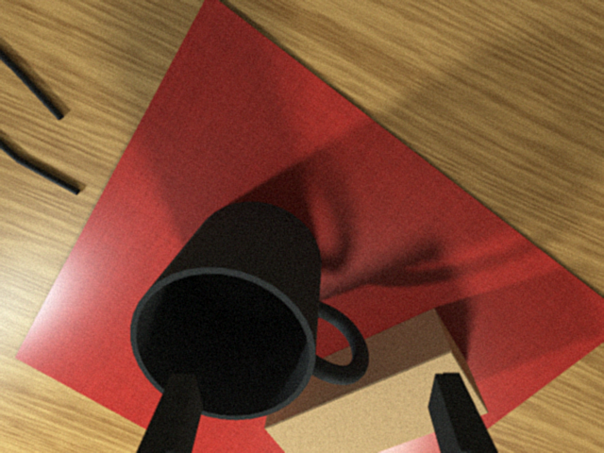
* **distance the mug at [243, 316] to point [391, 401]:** 11.3 centimetres
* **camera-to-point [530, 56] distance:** 21.5 centimetres
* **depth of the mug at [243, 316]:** 28.6 centimetres
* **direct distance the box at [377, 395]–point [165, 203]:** 18.3 centimetres
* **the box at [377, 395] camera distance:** 25.1 centimetres
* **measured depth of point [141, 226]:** 27.0 centimetres
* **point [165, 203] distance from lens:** 26.2 centimetres
